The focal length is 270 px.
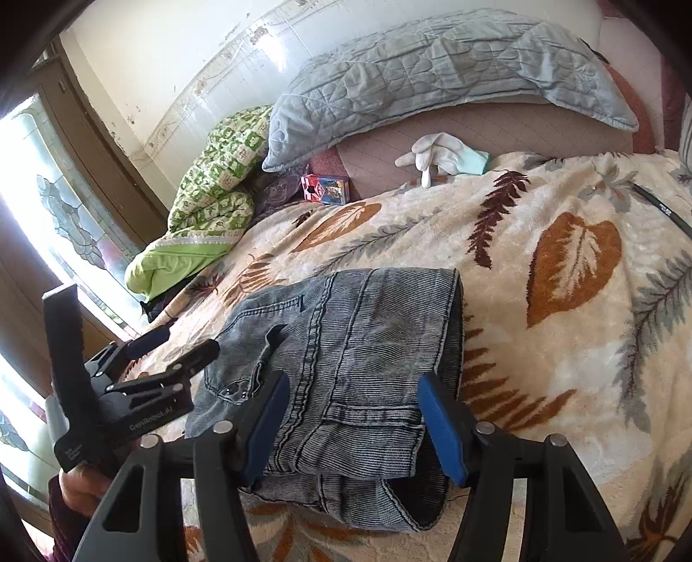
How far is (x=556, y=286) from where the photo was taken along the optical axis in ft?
0.62

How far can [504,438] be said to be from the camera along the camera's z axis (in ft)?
0.22

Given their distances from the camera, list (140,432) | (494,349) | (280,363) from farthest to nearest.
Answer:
(280,363), (494,349), (140,432)

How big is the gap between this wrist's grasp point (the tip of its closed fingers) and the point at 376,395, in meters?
0.03

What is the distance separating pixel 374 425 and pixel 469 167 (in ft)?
1.40

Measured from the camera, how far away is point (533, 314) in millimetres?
188

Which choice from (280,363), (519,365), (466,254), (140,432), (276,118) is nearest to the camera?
(140,432)

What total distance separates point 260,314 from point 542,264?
300 mm

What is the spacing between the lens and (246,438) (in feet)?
0.24

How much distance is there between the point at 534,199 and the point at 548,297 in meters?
0.15

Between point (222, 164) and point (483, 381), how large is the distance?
0.66 m

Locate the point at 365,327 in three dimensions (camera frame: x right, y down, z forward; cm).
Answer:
(1.0, 1.6, 18.7)

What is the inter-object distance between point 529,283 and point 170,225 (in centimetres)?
72.2

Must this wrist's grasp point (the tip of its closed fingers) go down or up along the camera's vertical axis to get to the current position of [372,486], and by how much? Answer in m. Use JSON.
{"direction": "down", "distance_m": 0.070}

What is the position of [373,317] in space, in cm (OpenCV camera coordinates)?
(1.6, 0.9, 18.9)

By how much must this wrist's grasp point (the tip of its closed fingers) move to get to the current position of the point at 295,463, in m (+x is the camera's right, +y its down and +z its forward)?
(-0.033, 0.055, 0.003)

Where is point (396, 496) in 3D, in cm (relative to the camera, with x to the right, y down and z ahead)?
(2.3, 9.8, 10.9)

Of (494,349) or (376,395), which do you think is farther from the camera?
(494,349)

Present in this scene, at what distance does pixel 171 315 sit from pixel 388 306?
57.5 centimetres

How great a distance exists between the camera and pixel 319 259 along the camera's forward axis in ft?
1.31

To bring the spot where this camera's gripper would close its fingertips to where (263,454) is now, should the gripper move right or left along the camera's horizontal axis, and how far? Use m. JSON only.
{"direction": "left", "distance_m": 0.031}

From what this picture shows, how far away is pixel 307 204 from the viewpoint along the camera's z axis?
0.55 metres

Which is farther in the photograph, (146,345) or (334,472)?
(146,345)

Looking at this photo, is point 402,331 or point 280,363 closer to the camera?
point 402,331

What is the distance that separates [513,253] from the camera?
235 millimetres

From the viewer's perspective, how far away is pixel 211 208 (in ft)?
1.81

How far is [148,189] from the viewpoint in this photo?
883 millimetres
